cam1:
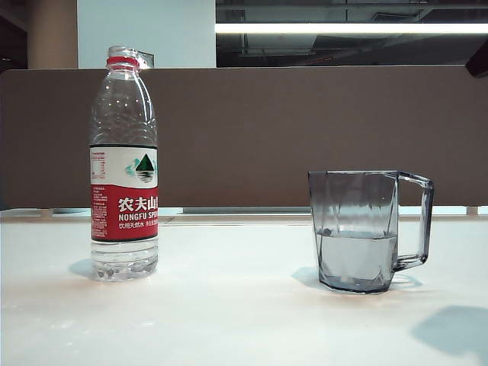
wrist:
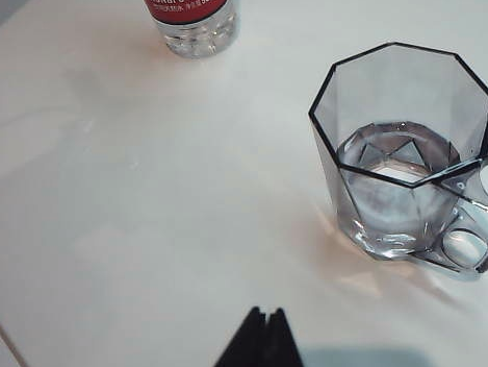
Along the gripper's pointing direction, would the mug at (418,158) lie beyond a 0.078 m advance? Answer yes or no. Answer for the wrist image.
yes
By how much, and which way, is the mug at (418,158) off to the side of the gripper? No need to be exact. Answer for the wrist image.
0.07 m to the right
